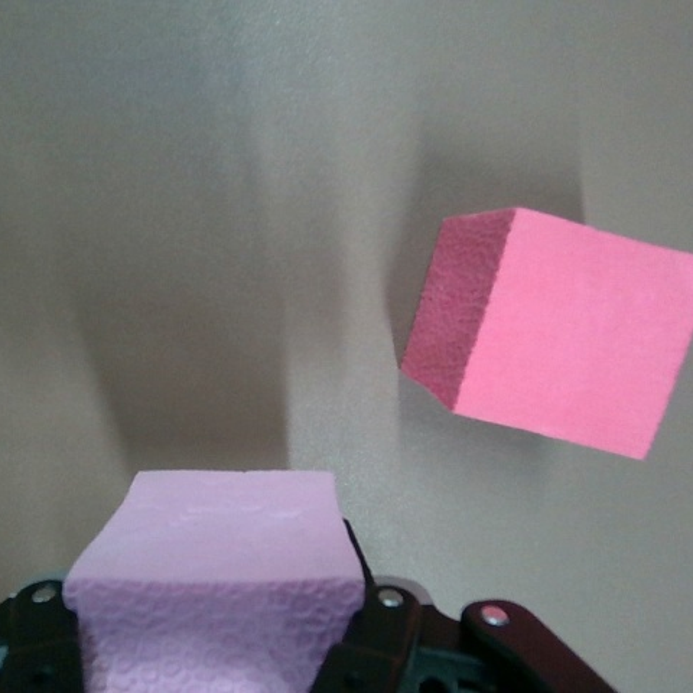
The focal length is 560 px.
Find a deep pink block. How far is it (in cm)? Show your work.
Location: (558, 332)
Opposite edges: (528, 431), (584, 226)
Size in the image = √((584 − 528)² + (431 − 226)²) = 213 px
Real size ≈ 5.8 cm
Depth = focal length × real size / size in the image = 560 × 5.8 / 213 = 15.2 cm
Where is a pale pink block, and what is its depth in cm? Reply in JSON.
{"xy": [211, 576], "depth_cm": 10.9}
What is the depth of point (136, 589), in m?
0.107
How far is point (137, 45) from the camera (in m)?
0.193
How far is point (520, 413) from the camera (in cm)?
15.7
